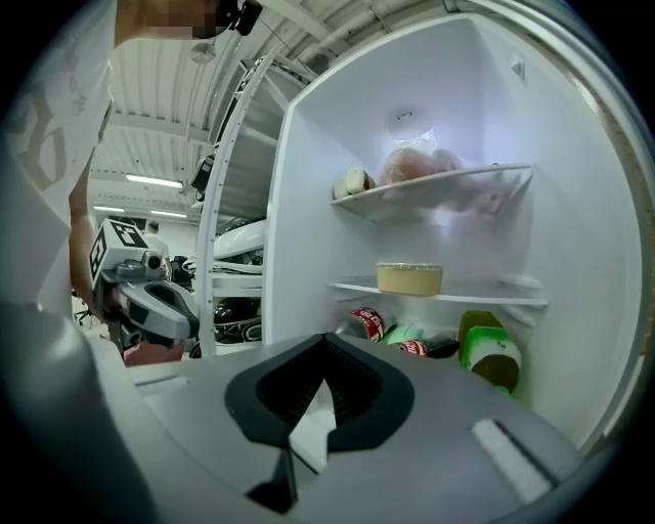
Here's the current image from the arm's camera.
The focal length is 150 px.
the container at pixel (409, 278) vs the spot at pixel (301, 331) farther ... the spot at pixel (301, 331)
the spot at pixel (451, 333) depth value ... 33.8 cm
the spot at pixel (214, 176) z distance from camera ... 26.0 cm
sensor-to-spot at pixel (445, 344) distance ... 27.1 cm
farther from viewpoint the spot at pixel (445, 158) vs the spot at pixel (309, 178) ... the spot at pixel (309, 178)
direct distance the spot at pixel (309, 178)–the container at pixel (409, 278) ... 28.6 cm
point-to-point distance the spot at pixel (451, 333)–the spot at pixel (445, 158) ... 43.1 cm
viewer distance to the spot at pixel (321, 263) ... 34.8 cm
